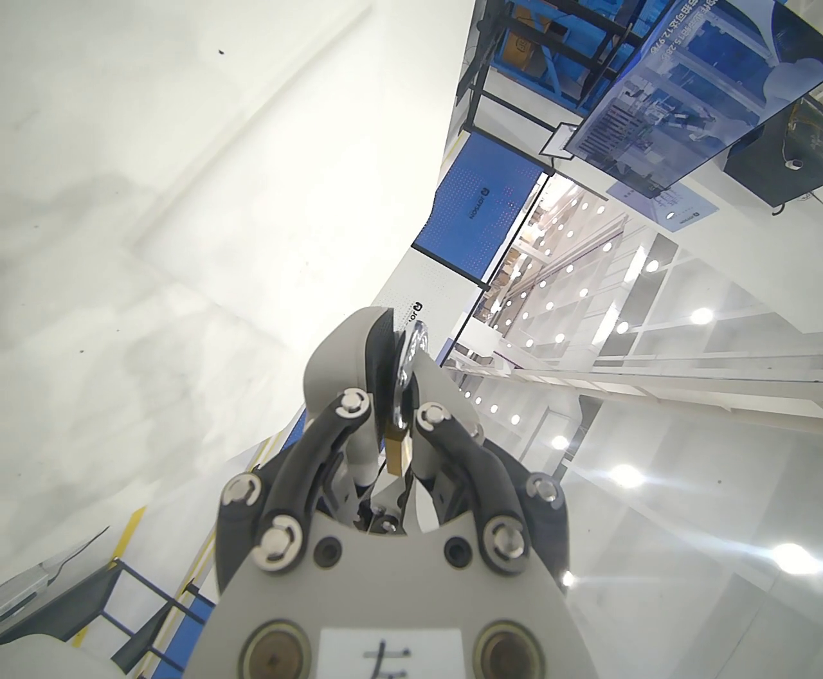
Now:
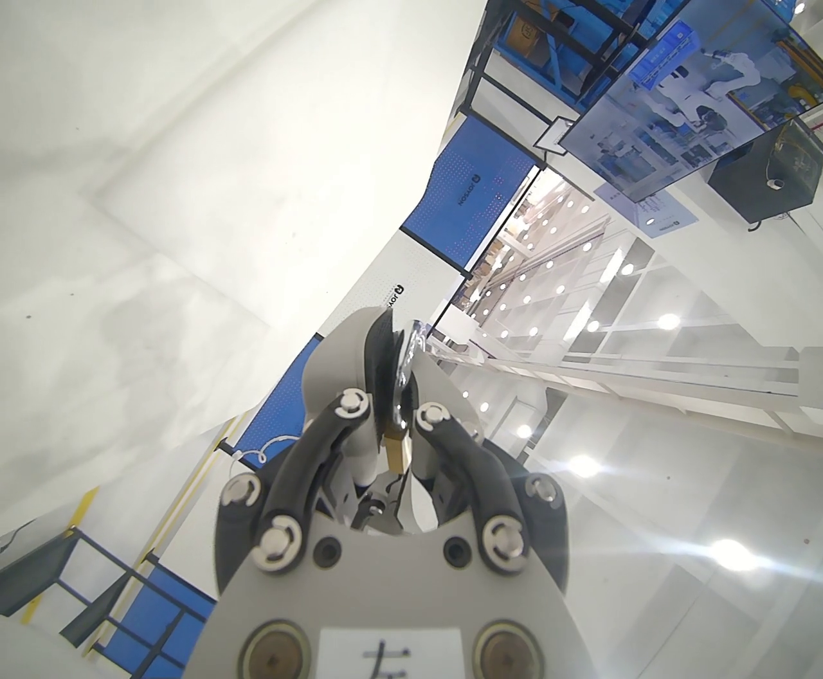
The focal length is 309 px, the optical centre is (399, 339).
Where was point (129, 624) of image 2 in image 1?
[172, 655]
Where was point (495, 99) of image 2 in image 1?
[496, 113]
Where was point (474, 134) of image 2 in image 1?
[479, 148]
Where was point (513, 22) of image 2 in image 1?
[507, 39]
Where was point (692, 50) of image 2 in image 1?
[690, 42]
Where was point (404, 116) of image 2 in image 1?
[398, 143]
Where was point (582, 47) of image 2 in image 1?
[577, 54]
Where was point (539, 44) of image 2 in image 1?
[534, 55]
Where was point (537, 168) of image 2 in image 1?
[546, 175]
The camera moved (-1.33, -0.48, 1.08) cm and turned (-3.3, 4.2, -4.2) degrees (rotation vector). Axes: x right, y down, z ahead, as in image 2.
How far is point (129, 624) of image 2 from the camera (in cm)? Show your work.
Same point in image 1: (172, 655)
Lens distortion: too large to triangulate
Depth ≈ 344.1 cm
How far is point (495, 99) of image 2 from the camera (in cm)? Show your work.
Same point in image 1: (496, 113)
Lens distortion: too large to triangulate
Depth ≈ 294.2 cm
